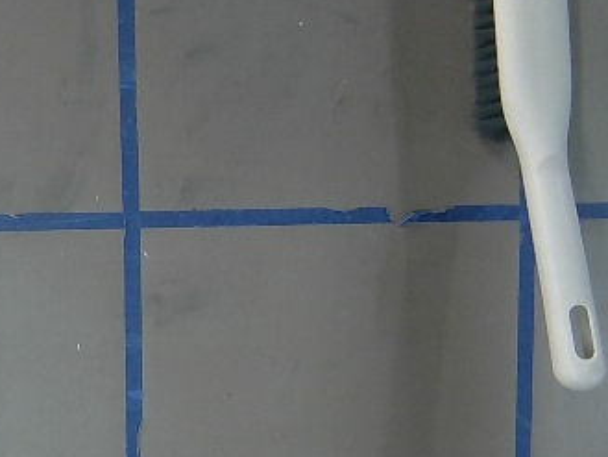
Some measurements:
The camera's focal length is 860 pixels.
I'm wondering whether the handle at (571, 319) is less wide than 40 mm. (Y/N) Y
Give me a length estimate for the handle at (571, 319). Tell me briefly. 124 mm.
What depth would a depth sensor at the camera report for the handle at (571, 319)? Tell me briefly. About 459 mm.
